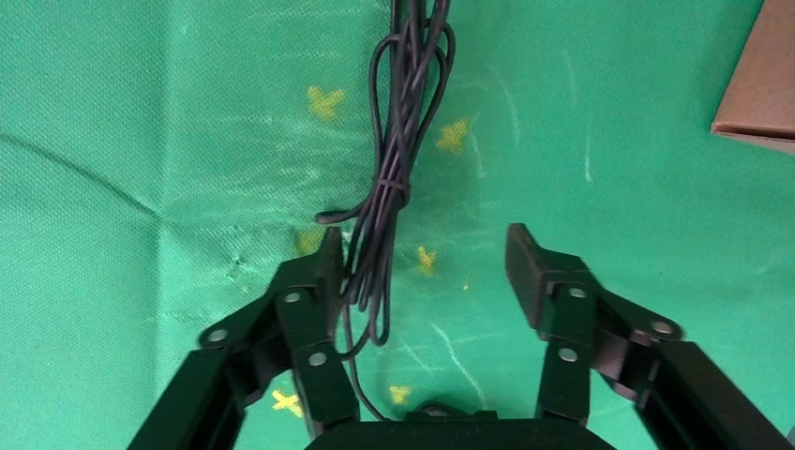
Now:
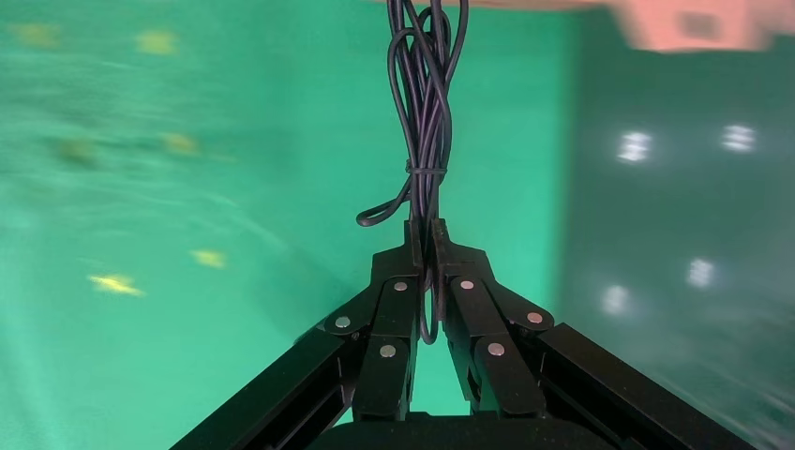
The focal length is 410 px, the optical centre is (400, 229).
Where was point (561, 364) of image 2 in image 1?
on the gripper
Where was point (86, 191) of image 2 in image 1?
hidden
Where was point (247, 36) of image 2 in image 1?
[548, 138]
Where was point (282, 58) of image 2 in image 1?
[576, 172]
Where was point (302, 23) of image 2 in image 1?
[616, 134]
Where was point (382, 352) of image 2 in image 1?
on the gripper
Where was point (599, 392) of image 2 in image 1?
on the gripper
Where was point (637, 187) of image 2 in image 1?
out of view
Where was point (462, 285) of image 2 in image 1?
on the gripper
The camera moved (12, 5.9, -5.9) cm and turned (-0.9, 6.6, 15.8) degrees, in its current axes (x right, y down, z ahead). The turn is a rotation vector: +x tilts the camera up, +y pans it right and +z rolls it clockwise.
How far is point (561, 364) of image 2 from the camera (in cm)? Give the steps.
Match in image 1: it moves with the camera, so can't triangulate
Estimated depth ≈ 9.1 cm
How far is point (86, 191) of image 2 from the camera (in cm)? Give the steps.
Match in image 1: hidden, so can't triangulate
Estimated depth ≈ 22.5 cm
